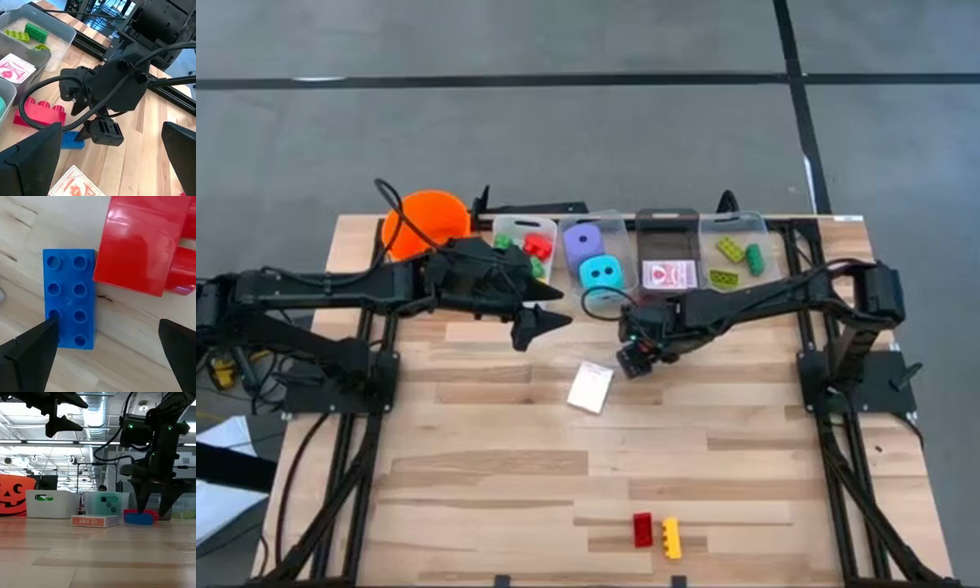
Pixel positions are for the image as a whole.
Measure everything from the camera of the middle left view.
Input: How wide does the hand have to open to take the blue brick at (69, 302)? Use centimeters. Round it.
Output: 3
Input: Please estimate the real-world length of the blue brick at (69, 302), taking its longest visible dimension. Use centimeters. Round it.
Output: 6
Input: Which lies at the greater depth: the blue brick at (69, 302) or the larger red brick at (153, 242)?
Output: blue brick
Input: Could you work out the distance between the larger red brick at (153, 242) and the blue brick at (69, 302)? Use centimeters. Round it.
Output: 6
